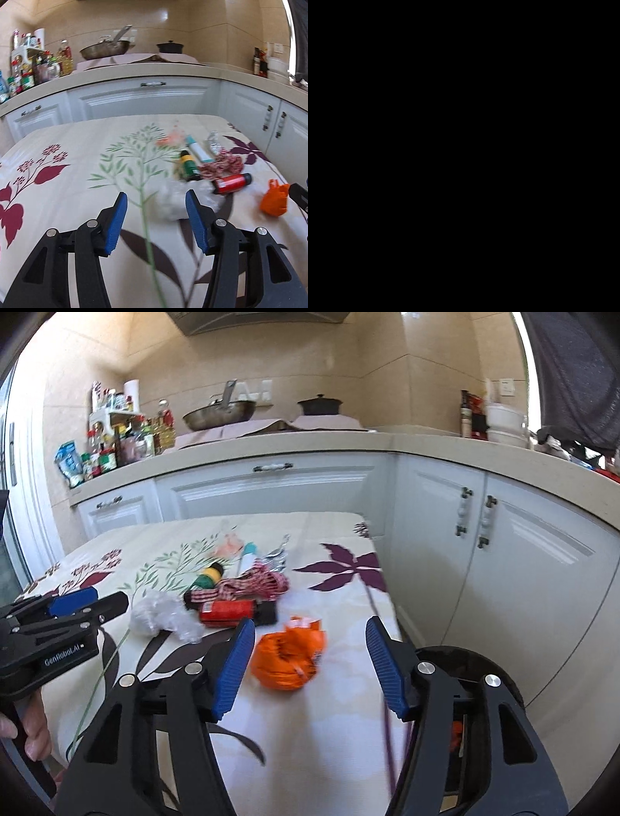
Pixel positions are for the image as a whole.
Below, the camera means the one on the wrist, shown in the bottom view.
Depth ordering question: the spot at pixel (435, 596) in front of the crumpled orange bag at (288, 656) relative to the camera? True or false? False
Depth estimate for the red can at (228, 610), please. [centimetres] Approx. 19.4 cm
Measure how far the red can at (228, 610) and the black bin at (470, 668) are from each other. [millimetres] Approx. 416 mm
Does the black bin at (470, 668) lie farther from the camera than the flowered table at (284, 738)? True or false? True
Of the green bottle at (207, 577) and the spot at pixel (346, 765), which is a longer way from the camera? The green bottle at (207, 577)
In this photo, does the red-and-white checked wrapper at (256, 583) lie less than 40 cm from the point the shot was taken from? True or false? True
